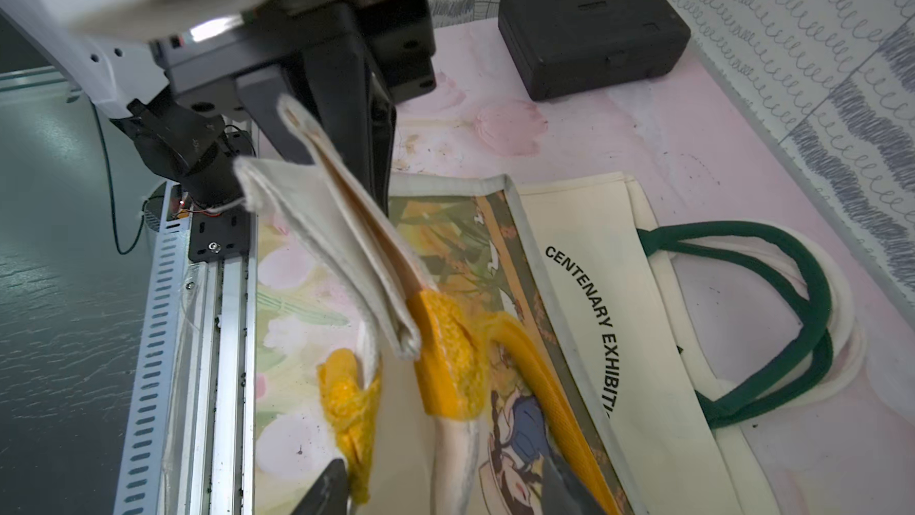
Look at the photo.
Query: How far does the camera sit from the big bag seen at (647, 326) (mm)?
Result: 377
Query: In this picture, the big bag seen at (647, 326) is left of the gripper or right?
Result: right
